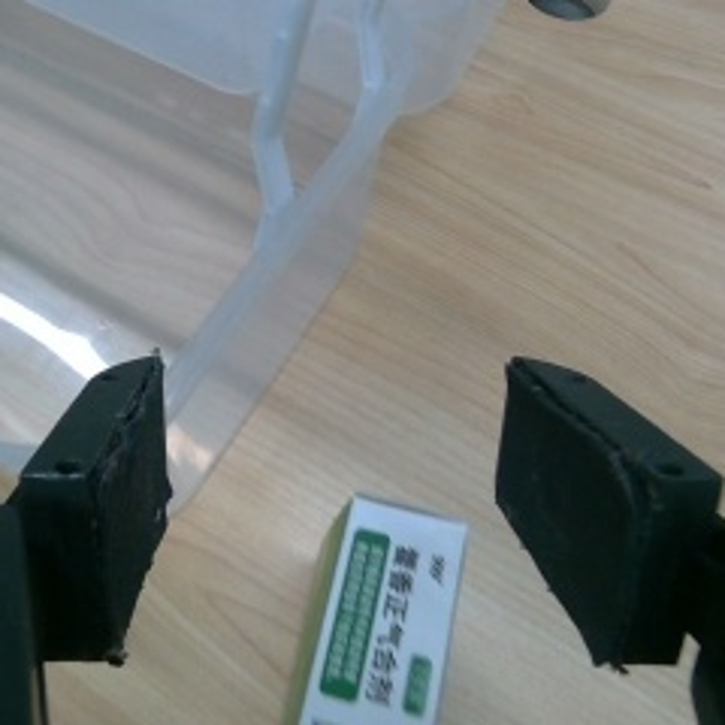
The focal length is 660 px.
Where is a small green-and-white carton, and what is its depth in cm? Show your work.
Pixel: (382, 611)
Edges: (325, 608), (448, 638)
Apparent span = √((448 − 325)² + (638 − 608)²) = 127 px
Actual span ≈ 2.7 cm
Distance = focal length × actual span ÷ apparent span = 660 × 2.7 ÷ 127 = 14.0 cm
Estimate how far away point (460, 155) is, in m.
0.323
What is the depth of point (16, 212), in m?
0.306
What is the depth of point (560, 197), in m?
0.311
